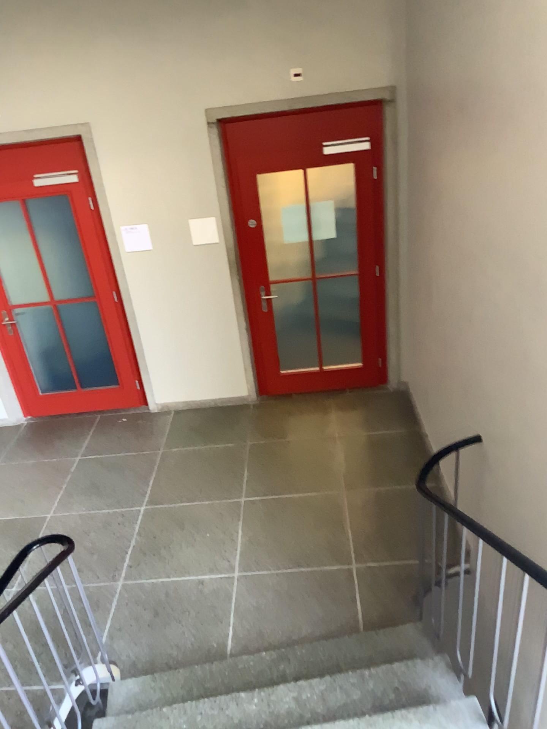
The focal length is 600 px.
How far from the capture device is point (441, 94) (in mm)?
3270

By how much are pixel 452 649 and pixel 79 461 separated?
3262 millimetres

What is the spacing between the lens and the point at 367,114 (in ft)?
14.4

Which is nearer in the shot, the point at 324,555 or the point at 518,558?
the point at 518,558

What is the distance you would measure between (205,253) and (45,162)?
4.49ft

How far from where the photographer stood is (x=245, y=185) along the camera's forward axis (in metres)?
4.64

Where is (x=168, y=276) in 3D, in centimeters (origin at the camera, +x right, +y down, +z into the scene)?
(-87, -71, 495)

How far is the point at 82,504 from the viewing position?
445 cm

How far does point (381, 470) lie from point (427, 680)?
1901 mm

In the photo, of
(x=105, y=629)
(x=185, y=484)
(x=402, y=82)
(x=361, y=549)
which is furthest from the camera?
(x=185, y=484)

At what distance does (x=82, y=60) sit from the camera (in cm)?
420

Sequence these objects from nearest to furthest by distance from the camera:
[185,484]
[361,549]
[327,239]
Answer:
[361,549]
[185,484]
[327,239]

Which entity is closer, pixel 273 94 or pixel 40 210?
pixel 273 94

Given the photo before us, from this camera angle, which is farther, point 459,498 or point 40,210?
point 40,210

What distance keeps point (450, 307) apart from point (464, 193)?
28.2 inches

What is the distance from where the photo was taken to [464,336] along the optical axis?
3.25 m

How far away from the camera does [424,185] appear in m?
3.89

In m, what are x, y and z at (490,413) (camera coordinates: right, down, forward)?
(1.03, 0.24, 2.89)

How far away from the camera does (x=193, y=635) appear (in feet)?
11.0

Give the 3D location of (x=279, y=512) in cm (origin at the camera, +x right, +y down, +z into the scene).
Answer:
(3, 104, 417)

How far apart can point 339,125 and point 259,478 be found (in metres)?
2.68

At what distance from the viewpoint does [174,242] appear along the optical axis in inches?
190

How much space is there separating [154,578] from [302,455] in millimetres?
1511
